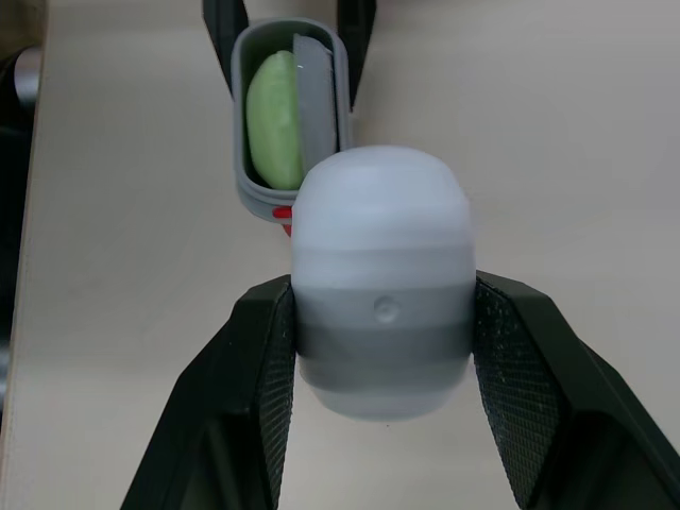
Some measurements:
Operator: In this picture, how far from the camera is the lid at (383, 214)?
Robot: 84 millimetres
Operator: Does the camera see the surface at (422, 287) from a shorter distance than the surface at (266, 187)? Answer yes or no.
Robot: yes
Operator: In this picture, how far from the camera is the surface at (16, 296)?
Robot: 220 millimetres
